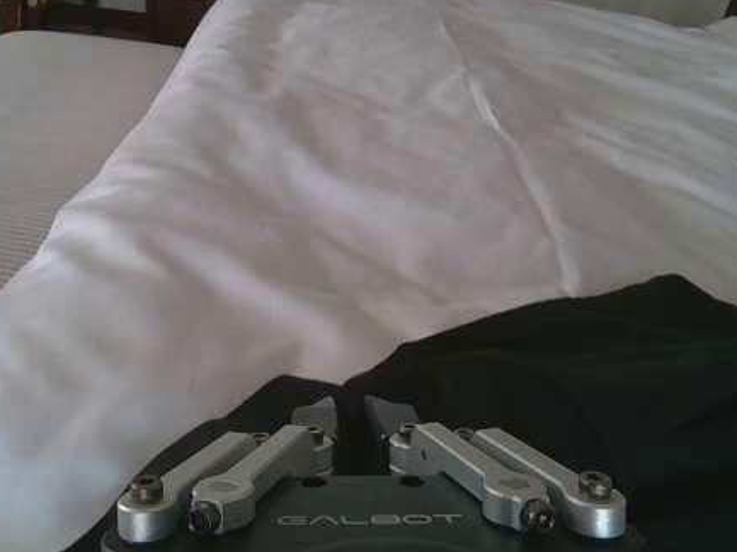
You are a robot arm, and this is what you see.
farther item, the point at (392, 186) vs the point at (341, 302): the point at (392, 186)
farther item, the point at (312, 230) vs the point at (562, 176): the point at (562, 176)
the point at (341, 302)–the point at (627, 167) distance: 343 mm
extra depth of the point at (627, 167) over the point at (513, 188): 106 mm
